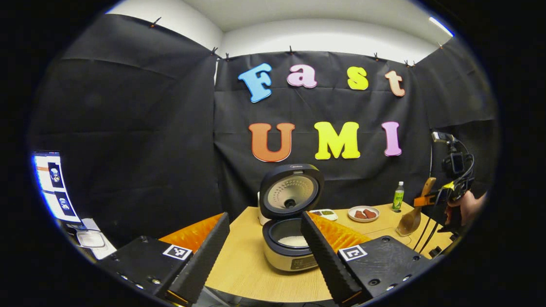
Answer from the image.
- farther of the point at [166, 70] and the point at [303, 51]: the point at [303, 51]
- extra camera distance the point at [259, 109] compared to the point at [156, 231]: 46 cm
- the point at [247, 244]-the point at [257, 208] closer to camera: the point at [247, 244]
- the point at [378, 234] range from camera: 47 cm
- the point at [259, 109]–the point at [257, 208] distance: 74 cm
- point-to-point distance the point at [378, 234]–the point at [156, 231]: 113 cm
